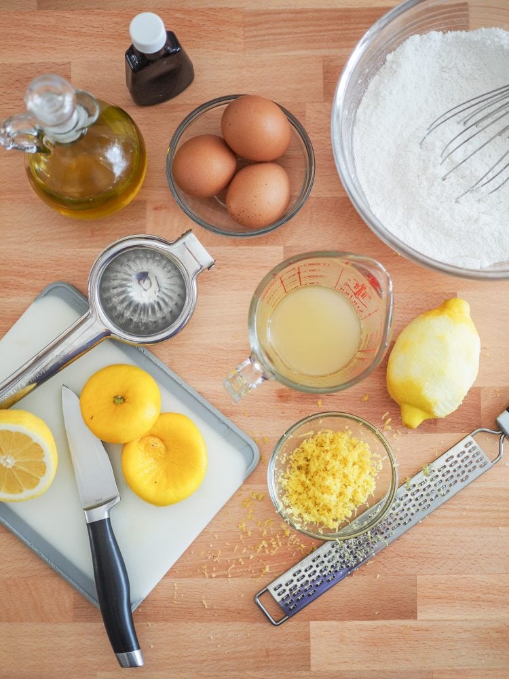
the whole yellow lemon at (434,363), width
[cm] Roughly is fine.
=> 6 cm
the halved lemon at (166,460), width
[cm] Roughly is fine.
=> 6 cm
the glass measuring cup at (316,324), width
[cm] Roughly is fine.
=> 10 cm
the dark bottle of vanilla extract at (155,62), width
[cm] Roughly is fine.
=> 4 cm
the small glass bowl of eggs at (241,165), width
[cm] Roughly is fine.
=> 10 cm
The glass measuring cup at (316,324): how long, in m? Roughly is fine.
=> 0.13 m
